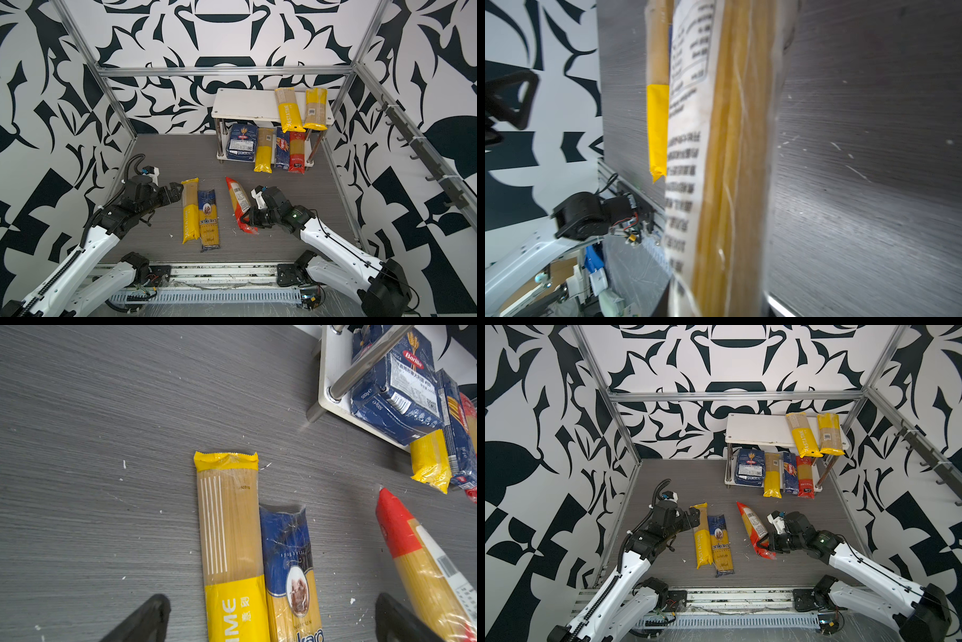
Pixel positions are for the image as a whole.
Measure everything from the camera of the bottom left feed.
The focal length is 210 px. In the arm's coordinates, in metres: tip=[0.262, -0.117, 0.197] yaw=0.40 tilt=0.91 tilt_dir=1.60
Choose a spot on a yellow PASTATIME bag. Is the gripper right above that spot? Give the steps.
Yellow PASTATIME bag: pixel (233, 550)
Where the gripper would land: (200, 586)
Offset right in the picture ~ 0.029 m
Offset up in the picture ~ 0.037 m
Picture right, in the arm's axes = (cos(yaw), sin(yaw)) = (cos(0.40), sin(0.40)) = (0.921, 0.389)
Picture up, in the arm's axes = (-sin(yaw), cos(yaw)) = (-0.389, 0.921)
Move = offset right * picture right + offset up * picture up = 0.029 * (0.921, 0.389) + 0.037 * (-0.389, 0.921) = (0.012, 0.045) m
Goal = tip + move = (0.262, -0.117) + (0.012, 0.045) = (0.274, -0.072) m
Distance to move = sqrt(0.012**2 + 0.045**2) = 0.047 m
Lined up (within 0.02 m)? 0.047 >= 0.02, so no
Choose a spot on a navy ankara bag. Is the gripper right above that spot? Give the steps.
Navy ankara bag: pixel (293, 583)
Where the gripper would land: (200, 586)
Offset right in the picture ~ 0.112 m
Offset up in the picture ~ 0.001 m
Picture right, in the arm's axes = (cos(yaw), sin(yaw)) = (cos(0.40), sin(0.40)) = (0.921, 0.389)
Picture up, in the arm's axes = (-sin(yaw), cos(yaw)) = (-0.389, 0.921)
Move = offset right * picture right + offset up * picture up = 0.112 * (0.921, 0.389) + 0.001 * (-0.389, 0.921) = (0.103, 0.044) m
Goal = tip + move = (0.262, -0.117) + (0.103, 0.044) = (0.365, -0.073) m
Distance to move = sqrt(0.103**2 + 0.044**2) = 0.112 m
Lined up (within 0.02 m)? 0.112 >= 0.02, so no
